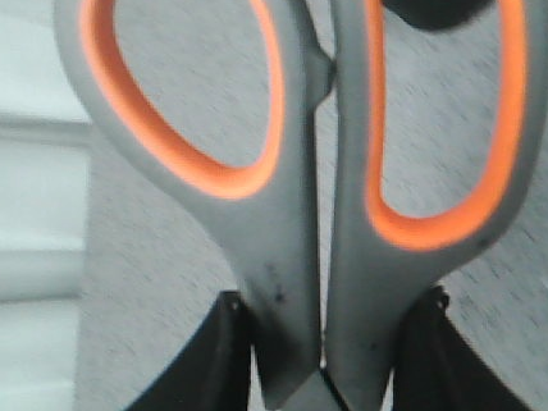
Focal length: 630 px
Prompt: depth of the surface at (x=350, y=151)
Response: 9 centimeters.

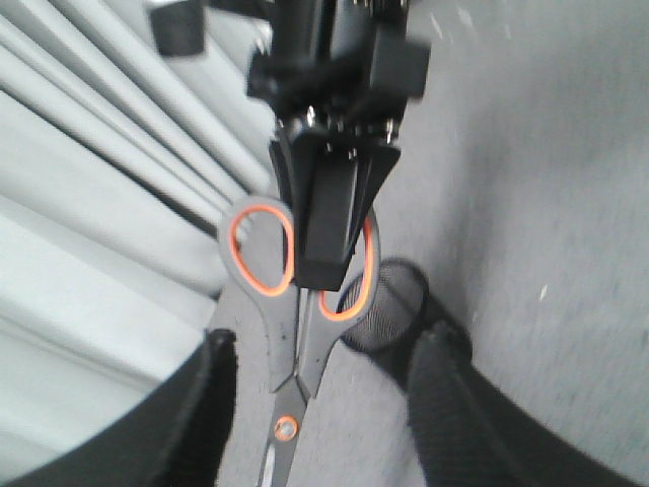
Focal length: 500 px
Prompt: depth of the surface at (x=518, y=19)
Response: 73 centimeters.

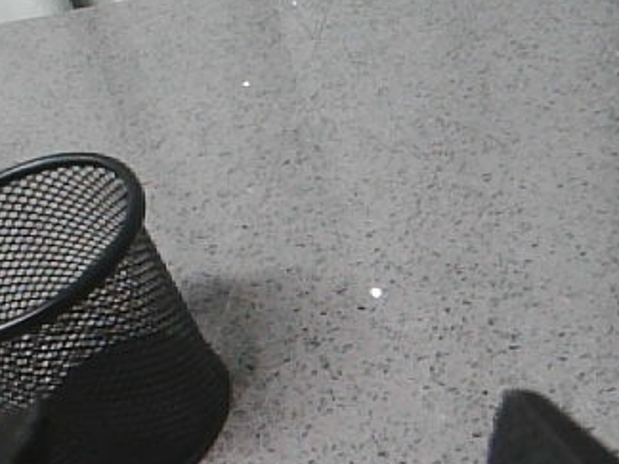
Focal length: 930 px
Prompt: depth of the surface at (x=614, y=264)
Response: 35 centimeters.

